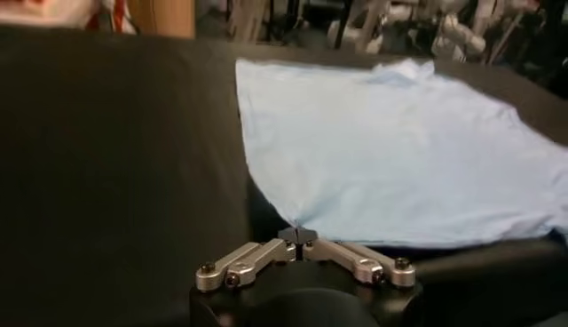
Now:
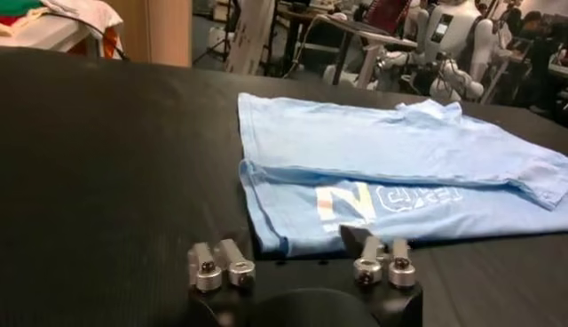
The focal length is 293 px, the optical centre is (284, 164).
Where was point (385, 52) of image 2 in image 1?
[388, 8]
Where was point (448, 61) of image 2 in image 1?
[448, 17]
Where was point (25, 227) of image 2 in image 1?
[99, 157]
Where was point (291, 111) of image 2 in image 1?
[281, 76]
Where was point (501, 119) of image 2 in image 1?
[474, 77]
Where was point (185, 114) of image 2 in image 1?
[194, 79]
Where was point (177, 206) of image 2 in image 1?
[193, 146]
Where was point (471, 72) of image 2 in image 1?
[474, 27]
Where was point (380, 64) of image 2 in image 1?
[382, 21]
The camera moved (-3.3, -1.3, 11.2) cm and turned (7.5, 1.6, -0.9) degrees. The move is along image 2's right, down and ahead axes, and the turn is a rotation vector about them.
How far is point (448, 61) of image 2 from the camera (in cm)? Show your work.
Match in image 1: (448, 17)
Lens distortion: small
With the camera's turn undone = (448, 17) rotated by (-7.5, -1.6, 0.9) degrees = (431, 66)
Disparity in x = 431 - 448 = -17 px
Pixels from centre = 431 - 284 = 147 px
Depth = (focal length * move right - pixels from centre * move ahead) / disparity = (293 * (-3.3) - 147 * 11.2) / (-17) = (-966.9 - 1646.4) / (-17) = -2613.3 / (-17) = 153.7 cm
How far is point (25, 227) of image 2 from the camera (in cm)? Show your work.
Match in image 1: (99, 157)
Lens distortion: small
With the camera's turn undone = (99, 157) rotated by (-7.5, -1.6, 0.9) degrees = (86, 193)
Disparity in x = 86 - 25 = 61 px
Pixels from centre = 86 - 284 = -198 px
Depth = (focal length * move right - pixels from centre * move ahead) / disparity = (293 * (-3.3) - (-198) * 11.2) / 61 = (-966.9 - (-2217.6)) / 61 = 1250.7 / 61 = 20.5 cm
